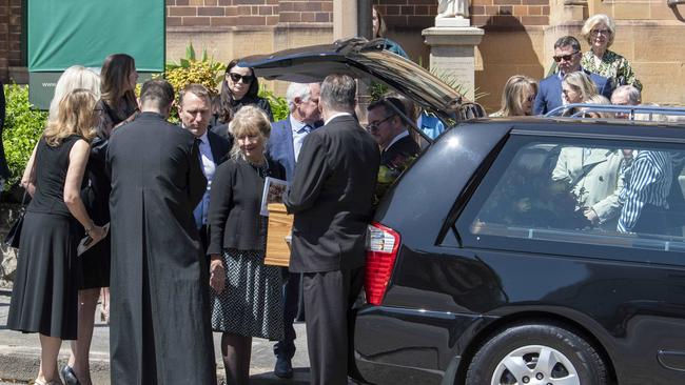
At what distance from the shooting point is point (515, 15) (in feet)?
118

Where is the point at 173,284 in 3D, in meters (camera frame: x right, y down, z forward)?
(-0.91, 0.50, 13.96)

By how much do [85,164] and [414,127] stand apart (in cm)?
200

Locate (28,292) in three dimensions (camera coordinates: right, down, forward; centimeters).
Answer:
(-183, 59, 1520)

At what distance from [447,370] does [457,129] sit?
1325mm

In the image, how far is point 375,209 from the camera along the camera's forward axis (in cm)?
1368

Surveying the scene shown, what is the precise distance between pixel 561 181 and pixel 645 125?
496 mm

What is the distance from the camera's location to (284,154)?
17.0m

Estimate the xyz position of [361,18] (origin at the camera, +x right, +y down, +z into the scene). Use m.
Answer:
(0.17, -1.49, 22.23)

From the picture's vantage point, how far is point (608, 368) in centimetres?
1219

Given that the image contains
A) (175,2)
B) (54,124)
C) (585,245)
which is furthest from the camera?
(175,2)

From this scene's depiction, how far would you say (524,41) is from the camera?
35.8 metres

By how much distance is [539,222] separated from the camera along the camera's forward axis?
41.1 feet

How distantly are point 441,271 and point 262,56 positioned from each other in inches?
142

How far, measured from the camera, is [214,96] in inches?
803

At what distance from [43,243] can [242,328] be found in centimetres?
127

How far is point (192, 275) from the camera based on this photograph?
1399 centimetres

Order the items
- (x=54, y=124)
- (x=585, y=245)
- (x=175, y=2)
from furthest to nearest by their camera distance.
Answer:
1. (x=175, y=2)
2. (x=54, y=124)
3. (x=585, y=245)

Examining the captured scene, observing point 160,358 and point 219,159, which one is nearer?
point 160,358

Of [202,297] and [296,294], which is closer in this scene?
[202,297]

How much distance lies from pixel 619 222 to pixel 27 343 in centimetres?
637

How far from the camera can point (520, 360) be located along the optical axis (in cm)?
1220

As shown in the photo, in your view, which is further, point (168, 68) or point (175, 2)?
point (175, 2)
